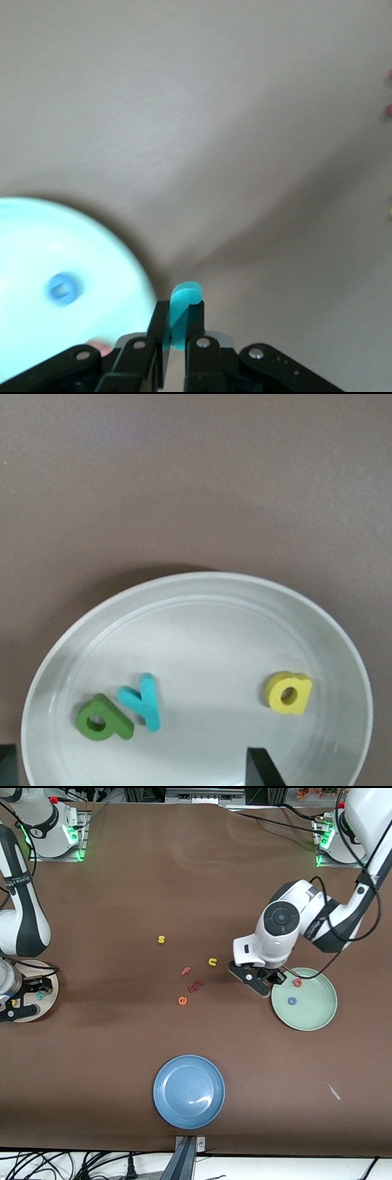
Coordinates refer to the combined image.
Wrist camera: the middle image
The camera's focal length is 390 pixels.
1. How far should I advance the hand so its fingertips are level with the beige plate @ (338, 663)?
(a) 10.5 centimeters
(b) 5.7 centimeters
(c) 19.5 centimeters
b
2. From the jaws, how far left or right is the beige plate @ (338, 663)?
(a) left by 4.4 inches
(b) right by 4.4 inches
b
